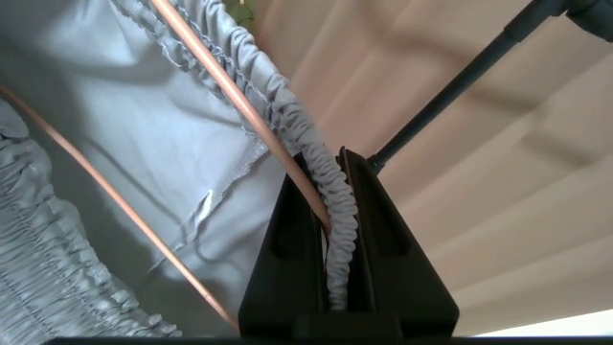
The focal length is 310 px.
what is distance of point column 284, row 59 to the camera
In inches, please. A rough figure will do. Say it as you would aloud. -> Twenty-two inches.
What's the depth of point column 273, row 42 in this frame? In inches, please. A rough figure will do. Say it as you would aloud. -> Twenty-one inches.
